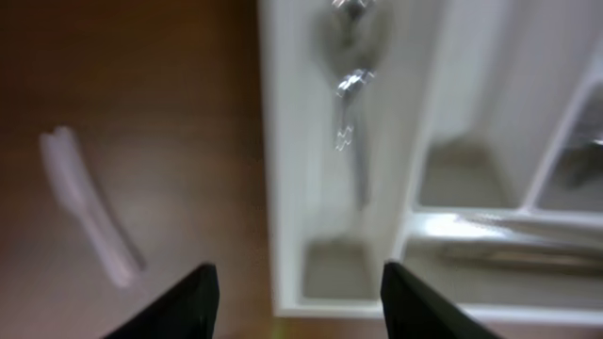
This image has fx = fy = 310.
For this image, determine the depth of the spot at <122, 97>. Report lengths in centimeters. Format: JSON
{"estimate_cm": 23.7}
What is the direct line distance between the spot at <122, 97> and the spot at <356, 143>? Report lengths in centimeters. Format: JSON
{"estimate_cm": 18.8}
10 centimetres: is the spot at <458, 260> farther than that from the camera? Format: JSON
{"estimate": true}
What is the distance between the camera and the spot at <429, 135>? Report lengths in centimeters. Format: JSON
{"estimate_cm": 23.6}
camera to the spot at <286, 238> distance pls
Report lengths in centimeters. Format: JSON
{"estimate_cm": 23.2}
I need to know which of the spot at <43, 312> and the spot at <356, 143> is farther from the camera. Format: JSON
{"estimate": "spot at <43, 312>"}
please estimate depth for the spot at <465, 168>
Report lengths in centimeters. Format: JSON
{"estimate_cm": 24.1}
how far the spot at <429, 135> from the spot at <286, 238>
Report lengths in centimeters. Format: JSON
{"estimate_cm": 13.5}
